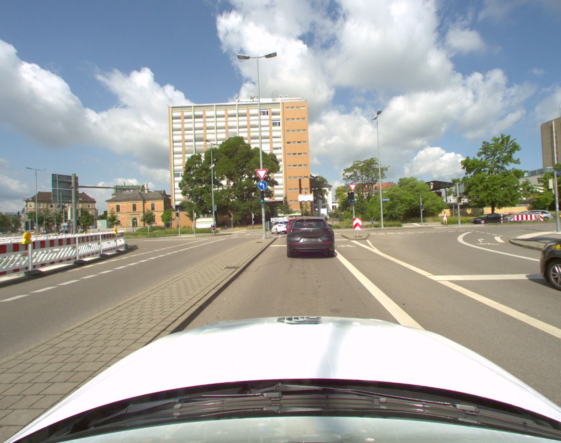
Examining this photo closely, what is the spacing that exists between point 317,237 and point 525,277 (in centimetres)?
567

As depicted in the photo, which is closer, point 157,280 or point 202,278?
point 202,278

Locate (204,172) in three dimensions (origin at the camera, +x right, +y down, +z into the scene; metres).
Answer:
(-15.08, -9.78, 55.17)

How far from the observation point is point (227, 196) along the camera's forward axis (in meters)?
55.3

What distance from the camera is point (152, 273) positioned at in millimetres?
8115

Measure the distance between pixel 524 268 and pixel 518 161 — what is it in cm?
5242

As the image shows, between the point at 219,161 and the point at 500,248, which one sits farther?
the point at 219,161

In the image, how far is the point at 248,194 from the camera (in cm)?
5789

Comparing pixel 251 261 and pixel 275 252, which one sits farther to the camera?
pixel 275 252

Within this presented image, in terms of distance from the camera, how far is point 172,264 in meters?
9.68

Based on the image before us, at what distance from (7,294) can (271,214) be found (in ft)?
188

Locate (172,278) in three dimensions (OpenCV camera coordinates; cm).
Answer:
(-255, 133, 667)

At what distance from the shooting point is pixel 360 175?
7191 cm

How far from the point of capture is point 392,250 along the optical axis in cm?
1147

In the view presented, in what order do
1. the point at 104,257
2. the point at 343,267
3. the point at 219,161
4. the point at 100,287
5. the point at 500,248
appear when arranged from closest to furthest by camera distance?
the point at 100,287, the point at 343,267, the point at 500,248, the point at 104,257, the point at 219,161

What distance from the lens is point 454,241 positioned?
13954 mm

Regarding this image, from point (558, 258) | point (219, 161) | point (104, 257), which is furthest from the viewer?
point (219, 161)

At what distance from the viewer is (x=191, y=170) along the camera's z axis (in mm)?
55494

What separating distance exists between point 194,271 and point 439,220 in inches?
1903

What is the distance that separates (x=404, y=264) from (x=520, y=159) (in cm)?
5328

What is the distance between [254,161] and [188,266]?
162 feet

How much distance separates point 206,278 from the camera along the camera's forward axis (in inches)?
254

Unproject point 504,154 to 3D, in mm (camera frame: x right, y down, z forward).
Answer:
(39680, -11708, 45468)
